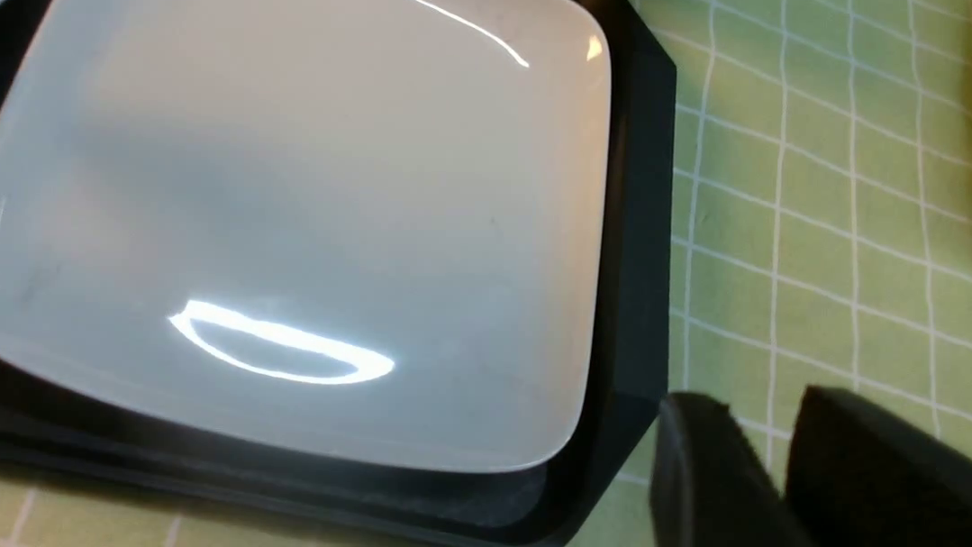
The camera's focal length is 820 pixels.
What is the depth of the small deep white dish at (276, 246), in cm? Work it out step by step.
Real size ≈ 24.6 cm
Opposite edges: (6, 102), (598, 253)
Size in pixels = √((598 − 6)² + (253 − 102)²) = 611 px
Depth = focal length × real size ÷ size in pixels = 820 × 24.6 ÷ 611 = 33.0 cm
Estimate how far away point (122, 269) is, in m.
0.311
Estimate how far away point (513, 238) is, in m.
0.369
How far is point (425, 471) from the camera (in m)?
0.316
